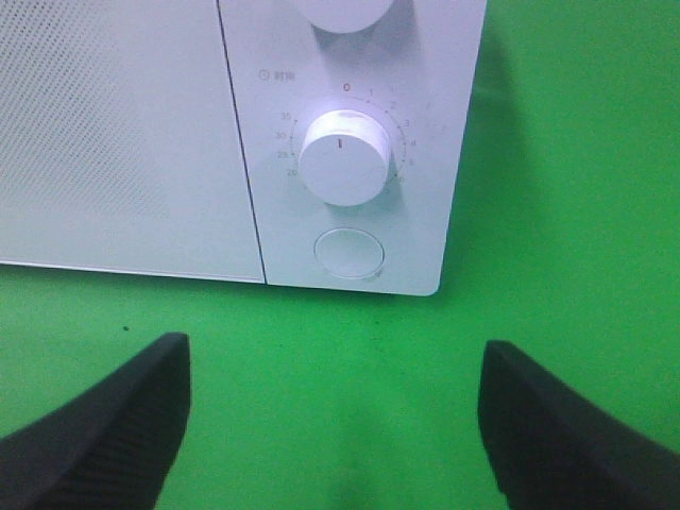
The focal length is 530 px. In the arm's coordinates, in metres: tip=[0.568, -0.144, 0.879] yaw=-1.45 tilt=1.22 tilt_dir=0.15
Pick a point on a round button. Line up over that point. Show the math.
Round button: at (351, 253)
Going straight down, the gripper lands: below the picture
Error right in the picture ≈ 0.003 m
Error up in the picture ≈ 0.124 m
Picture right, in the arm's axes = (cos(yaw), sin(yaw)) = (cos(-1.45), sin(-1.45)) = (0.121, -0.993)
Picture up, in the arm's axes = (-sin(yaw), cos(yaw)) = (0.993, 0.121)
Move = error right × picture right + error up × picture up = 0.003 × (0.121, -0.993) + 0.124 × (0.993, 0.121) = (0.123, 0.012) m
Target = tip + move = (0.568, -0.144) + (0.123, 0.012) = (0.691, -0.132) m
Length of the move = √(0.123² + 0.012²) = 0.124 m
Already lined up (within 0.02 m)? 0.124 ≥ 0.02, so no
